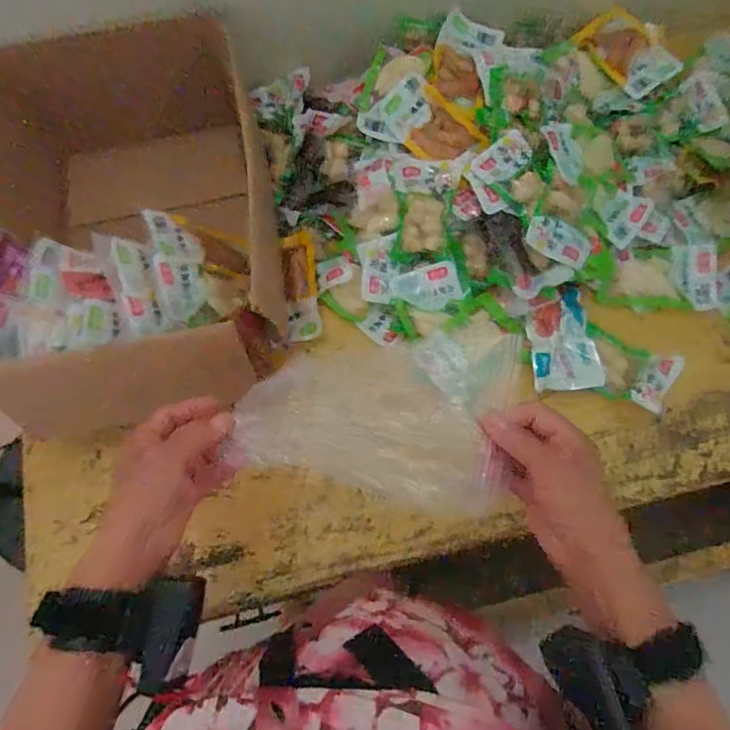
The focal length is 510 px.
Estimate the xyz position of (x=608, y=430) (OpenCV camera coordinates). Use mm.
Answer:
(286, 76, 598)

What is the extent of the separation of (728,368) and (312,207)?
0.54 metres

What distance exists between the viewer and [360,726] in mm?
280

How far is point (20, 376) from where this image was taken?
50.8cm

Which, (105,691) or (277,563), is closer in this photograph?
(105,691)

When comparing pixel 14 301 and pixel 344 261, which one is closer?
pixel 14 301

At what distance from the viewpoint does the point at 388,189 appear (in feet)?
2.04

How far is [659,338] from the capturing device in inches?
24.64

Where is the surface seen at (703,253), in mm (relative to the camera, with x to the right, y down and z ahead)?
(415, -137, 625)

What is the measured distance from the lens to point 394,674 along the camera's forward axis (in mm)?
362

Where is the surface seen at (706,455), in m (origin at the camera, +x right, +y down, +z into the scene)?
(0.393, 0.104, 0.585)

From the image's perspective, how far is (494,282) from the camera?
0.62 m

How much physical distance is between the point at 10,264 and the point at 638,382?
70.5cm

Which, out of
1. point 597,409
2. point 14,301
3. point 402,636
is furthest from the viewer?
point 597,409

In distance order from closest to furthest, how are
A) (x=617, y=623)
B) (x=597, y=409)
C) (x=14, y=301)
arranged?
(x=617, y=623)
(x=14, y=301)
(x=597, y=409)

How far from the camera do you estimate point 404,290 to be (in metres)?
0.62

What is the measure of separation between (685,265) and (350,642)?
577 millimetres

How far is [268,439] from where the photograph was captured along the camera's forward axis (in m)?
0.58

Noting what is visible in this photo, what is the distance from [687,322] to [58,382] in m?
0.73

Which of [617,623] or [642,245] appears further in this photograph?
[642,245]

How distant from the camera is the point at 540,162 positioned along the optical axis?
598 millimetres

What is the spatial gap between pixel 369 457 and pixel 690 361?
405mm

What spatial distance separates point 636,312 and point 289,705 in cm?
57.4
